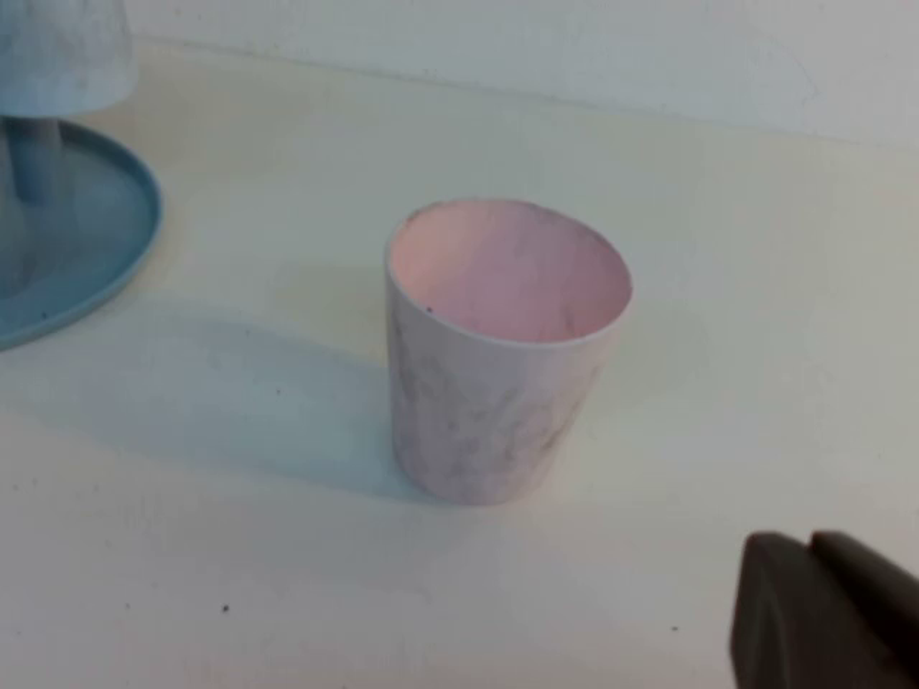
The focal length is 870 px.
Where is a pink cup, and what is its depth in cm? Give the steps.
Location: (509, 293)
Endpoints: (509, 201), (509, 498)
Apparent size = 498 - 201 = 297 px
Physical size ≈ 10.3 cm
Depth = focal length · physical size / apparent size = 870 · 10.3 / 297 = 30.2 cm
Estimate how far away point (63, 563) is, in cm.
26.5
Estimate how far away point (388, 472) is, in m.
0.312
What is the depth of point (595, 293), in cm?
29.4
